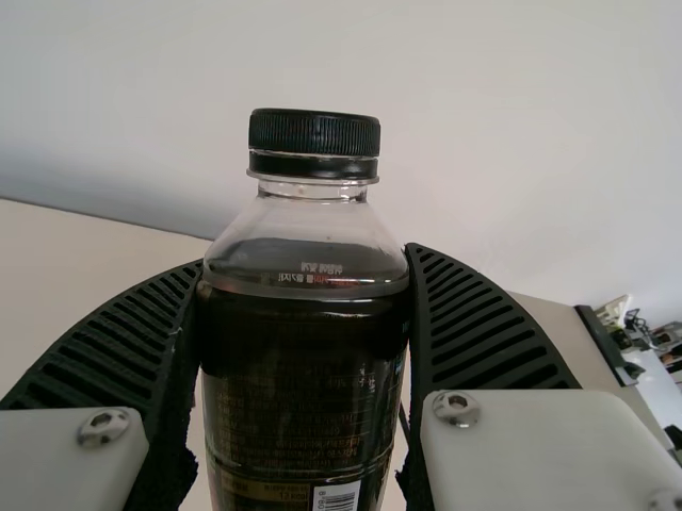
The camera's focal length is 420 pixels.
What's the spatial distance between the surface at (619, 258) and the bottle seen at (303, 405) in centimeters?
139.7

Which object has the greater depth, the bottle seen at (303, 405) or the surface at (236, 205)?
surface at (236, 205)

depth from camera for the surface at (330, 47)
Give it in centimeters.
48.7

Please give distance of the surface at (337, 298) from the surface at (330, 47). Give it in centimeters.
46.5

Checking: how far is the surface at (632, 248) from my camera right now in centimeters?
118.0

How far away from the viewer does the surface at (175, 262) sit in centimeters?
56.2

Which lies at a shorter distance from the camera: the surface at (619, 258) or the surface at (669, 157)?
surface at (669, 157)

Let me know the depth of the surface at (337, 298). Give it in centimeters.
9.4

